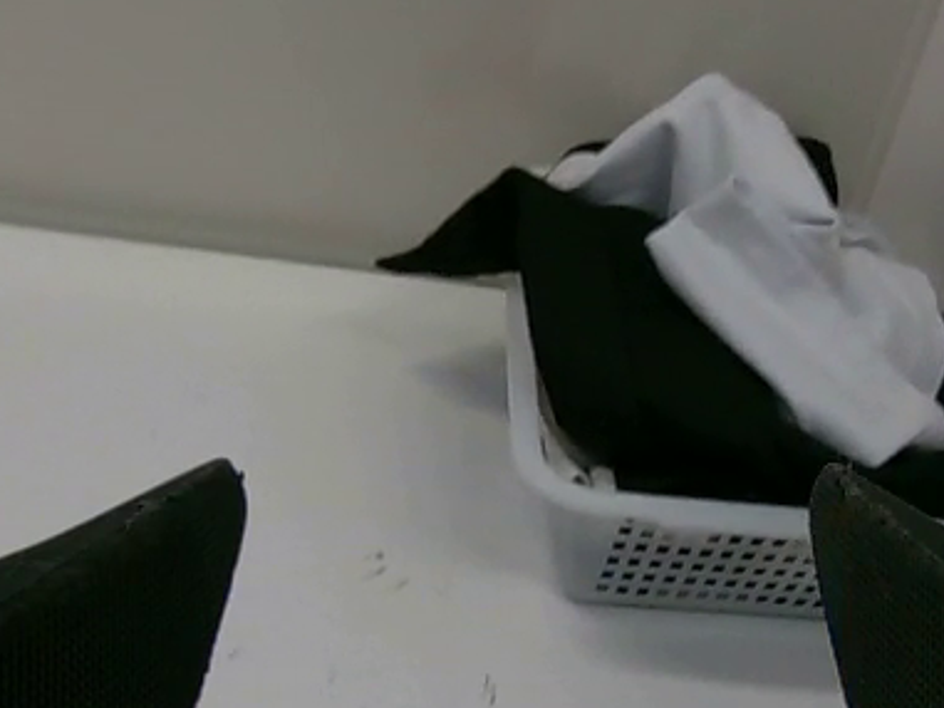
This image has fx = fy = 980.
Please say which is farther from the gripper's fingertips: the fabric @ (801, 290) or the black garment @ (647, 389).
The fabric
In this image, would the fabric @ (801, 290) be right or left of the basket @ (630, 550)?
Right
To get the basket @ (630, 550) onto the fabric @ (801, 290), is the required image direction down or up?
Up
